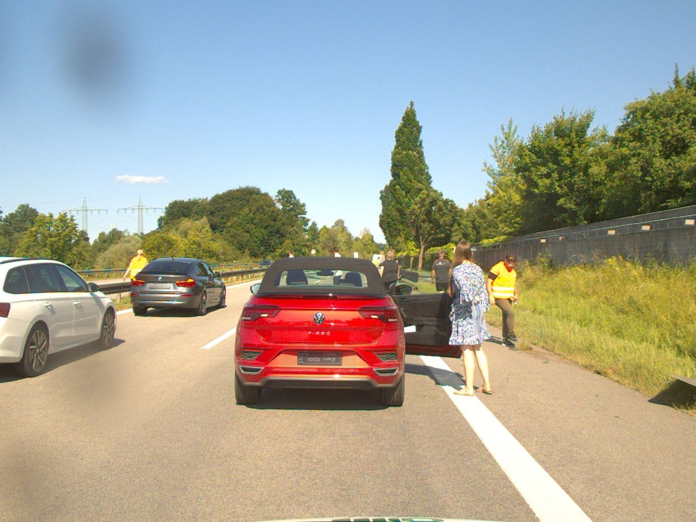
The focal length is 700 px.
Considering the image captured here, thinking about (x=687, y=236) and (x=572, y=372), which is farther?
(x=687, y=236)

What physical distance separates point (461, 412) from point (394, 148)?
59497 mm

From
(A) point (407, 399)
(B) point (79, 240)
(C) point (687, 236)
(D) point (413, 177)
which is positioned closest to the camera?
(A) point (407, 399)

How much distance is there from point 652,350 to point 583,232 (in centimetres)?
1498

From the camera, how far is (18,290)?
867 centimetres

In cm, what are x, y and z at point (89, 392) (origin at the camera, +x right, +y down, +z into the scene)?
(-292, 141, 796)

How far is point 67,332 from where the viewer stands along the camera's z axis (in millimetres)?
9919

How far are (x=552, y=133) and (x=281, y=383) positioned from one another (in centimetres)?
2550

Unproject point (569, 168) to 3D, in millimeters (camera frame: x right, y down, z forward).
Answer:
(9443, -3759, 29913)

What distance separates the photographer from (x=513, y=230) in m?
39.4

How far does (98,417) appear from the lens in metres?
6.78

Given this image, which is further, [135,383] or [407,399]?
[135,383]

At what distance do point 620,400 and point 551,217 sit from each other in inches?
1025

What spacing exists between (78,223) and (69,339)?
2597 inches

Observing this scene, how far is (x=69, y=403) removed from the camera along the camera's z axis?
7421 millimetres

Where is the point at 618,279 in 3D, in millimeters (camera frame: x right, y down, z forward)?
(7449, 470, 19337)

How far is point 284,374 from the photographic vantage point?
674 centimetres

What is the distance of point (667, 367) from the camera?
9.03m

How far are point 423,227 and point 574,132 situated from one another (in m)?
26.0

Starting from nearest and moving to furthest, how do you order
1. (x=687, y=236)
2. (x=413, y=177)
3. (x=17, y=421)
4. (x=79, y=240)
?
(x=17, y=421)
(x=687, y=236)
(x=413, y=177)
(x=79, y=240)

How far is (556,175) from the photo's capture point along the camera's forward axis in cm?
2924

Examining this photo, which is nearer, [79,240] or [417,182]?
[417,182]

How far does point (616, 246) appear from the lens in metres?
22.4
